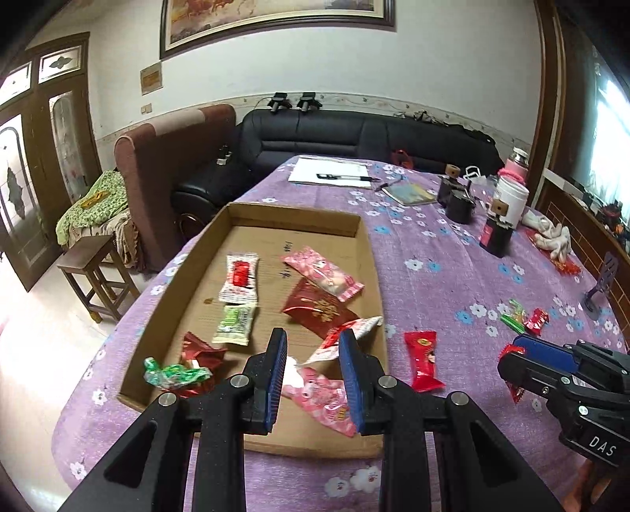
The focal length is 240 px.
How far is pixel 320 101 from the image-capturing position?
1.383m

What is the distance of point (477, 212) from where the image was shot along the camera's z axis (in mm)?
464

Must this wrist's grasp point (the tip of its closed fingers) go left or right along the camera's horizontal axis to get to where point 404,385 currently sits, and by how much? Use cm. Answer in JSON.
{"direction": "right", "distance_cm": 3.3}

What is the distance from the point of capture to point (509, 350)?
0.116 meters

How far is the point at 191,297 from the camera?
0.252 metres

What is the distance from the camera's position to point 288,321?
9.31 inches

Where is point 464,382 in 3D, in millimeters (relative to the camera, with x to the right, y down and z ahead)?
(151, 109, 186)

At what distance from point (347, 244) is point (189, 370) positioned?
0.260m

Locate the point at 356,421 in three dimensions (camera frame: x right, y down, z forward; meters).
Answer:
(0.015, 0.050, 0.068)

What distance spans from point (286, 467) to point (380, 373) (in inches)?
4.97

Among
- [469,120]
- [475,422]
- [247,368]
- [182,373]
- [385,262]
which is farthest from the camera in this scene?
[469,120]

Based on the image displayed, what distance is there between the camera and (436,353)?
0.213 meters

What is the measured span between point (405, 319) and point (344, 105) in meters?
1.642

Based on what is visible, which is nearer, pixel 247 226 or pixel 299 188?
pixel 247 226

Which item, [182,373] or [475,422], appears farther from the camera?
[182,373]

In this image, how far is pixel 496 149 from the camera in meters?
1.129

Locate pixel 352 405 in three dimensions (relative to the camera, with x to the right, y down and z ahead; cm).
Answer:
(1.5, 4.8, 7.6)

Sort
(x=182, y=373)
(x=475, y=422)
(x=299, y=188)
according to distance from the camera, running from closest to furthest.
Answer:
(x=475, y=422) → (x=182, y=373) → (x=299, y=188)

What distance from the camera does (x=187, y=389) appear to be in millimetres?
157

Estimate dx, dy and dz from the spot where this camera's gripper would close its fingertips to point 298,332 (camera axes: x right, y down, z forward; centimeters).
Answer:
(-1.2, 2.4, 9.7)

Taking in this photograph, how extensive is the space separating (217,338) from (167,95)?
2.379m

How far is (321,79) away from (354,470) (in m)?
1.857

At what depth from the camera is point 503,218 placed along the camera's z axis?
41.5cm

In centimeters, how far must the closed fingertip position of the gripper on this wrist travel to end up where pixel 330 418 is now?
8.0

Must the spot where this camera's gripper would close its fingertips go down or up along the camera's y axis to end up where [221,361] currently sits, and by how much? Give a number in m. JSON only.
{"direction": "down", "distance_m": 0.041}

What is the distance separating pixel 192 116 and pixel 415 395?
1.603 metres

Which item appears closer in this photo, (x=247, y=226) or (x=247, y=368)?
(x=247, y=368)
